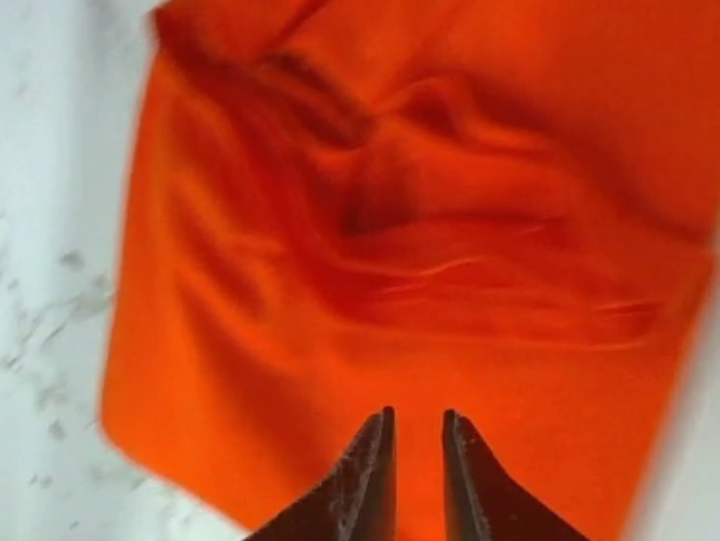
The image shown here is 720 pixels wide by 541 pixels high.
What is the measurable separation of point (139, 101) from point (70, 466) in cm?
19.6

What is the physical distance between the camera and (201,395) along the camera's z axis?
0.285 metres

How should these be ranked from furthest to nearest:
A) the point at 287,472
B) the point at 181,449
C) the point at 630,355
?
the point at 181,449 > the point at 287,472 > the point at 630,355

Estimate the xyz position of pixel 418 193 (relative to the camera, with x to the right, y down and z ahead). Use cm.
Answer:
(1.9, -2.5, 24.5)

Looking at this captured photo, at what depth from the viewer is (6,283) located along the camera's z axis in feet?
1.293

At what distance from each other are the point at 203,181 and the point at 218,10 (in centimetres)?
6.0

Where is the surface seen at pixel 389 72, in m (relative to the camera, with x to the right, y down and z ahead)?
(0.010, -0.061, 0.238)

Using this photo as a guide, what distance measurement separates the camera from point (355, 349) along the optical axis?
10.37 inches

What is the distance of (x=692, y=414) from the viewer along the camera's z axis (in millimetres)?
223

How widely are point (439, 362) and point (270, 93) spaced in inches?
4.19

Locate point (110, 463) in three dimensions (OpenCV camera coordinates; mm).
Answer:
(-122, 95, 373)

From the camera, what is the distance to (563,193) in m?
0.218

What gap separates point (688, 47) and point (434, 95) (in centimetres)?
7.4

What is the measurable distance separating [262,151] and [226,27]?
0.132ft

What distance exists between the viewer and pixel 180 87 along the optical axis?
0.267m

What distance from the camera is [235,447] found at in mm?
280

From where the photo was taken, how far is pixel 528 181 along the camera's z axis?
22.2cm

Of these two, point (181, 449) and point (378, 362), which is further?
point (181, 449)

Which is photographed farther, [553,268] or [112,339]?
[112,339]

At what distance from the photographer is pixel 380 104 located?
9.56 inches

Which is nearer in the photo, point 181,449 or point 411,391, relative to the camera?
point 411,391

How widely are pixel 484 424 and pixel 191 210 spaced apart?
0.131 m

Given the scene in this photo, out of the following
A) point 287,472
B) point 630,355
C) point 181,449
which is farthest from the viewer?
point 181,449
